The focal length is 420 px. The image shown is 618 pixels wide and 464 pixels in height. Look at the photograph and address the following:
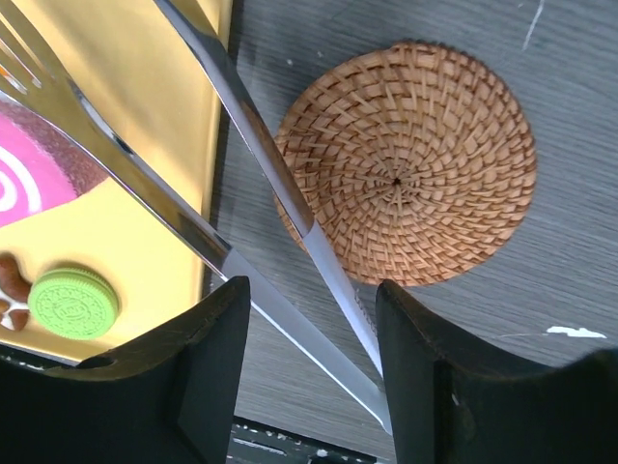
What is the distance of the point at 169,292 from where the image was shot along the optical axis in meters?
0.225

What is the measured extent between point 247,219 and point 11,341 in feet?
0.556

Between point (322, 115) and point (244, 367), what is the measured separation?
6.40 inches

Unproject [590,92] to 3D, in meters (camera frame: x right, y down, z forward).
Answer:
(0.102, -0.051, 0.148)

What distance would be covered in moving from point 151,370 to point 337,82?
0.123 metres

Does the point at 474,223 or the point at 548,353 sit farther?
the point at 548,353

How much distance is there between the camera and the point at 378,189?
0.174 m

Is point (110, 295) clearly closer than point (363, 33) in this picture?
No

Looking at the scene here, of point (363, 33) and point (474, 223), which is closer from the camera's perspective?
point (363, 33)

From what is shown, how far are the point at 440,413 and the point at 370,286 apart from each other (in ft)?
0.459

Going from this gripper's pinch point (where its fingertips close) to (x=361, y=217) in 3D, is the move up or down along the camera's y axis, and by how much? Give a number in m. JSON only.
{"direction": "up", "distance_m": 0.026}

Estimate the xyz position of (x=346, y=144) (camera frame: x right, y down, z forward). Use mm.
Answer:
(15, -35, 167)

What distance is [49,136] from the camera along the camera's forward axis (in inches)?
6.03

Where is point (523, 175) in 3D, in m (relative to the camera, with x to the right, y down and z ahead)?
(0.085, -0.022, 0.163)

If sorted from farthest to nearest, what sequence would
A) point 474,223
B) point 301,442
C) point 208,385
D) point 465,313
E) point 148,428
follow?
point 301,442 > point 465,313 > point 474,223 > point 208,385 > point 148,428

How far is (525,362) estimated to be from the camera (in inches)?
2.92

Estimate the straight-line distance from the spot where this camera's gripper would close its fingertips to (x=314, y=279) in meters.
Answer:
0.061

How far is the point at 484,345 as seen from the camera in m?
0.086

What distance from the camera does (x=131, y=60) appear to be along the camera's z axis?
0.533 ft

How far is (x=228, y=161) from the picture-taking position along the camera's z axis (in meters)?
0.182

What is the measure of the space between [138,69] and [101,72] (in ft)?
0.052

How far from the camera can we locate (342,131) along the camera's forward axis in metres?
0.164

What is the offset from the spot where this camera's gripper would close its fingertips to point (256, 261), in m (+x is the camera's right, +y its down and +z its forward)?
(-0.027, -0.005, 0.060)

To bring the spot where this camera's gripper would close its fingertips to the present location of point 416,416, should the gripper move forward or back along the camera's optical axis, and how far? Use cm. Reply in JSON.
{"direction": "back", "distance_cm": 6.5}

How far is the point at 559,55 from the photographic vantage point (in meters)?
0.144

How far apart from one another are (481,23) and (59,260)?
225 millimetres

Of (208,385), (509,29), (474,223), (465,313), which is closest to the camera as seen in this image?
(208,385)
